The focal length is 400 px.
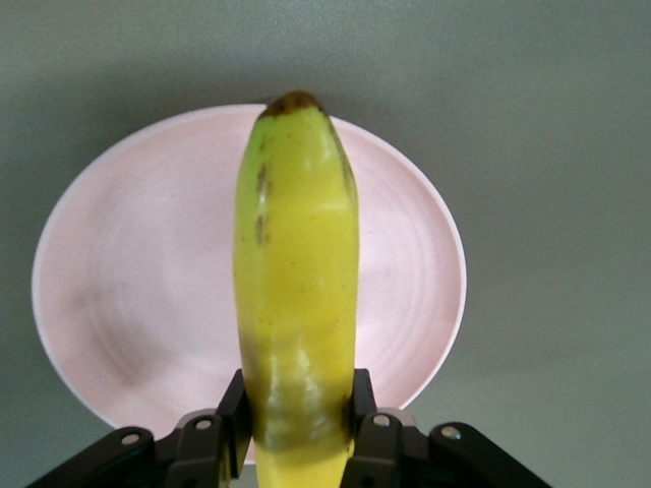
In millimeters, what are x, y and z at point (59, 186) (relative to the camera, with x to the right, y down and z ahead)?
(-118, -26, 171)

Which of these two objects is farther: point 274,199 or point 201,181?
point 201,181

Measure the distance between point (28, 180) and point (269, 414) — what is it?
0.473ft

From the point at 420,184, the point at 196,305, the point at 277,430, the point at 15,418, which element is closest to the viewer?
the point at 277,430

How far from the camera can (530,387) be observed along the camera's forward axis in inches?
10.60

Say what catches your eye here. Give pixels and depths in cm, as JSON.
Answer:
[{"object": "pink plate", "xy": [122, 295], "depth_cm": 18.9}]

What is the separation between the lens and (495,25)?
0.167 m

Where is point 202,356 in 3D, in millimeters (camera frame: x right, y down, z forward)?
(-68, 60, 214)

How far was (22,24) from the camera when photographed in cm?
14.5

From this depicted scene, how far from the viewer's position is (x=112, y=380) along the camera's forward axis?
19.8cm

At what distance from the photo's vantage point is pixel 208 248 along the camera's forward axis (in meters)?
0.188

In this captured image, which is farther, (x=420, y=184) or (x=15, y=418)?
(x=15, y=418)

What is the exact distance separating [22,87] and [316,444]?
0.571 ft

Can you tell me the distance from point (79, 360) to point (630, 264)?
1.007 feet

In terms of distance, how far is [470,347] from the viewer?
0.804 ft

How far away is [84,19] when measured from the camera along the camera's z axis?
14.7 centimetres

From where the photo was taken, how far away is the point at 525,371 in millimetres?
262

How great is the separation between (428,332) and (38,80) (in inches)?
8.19
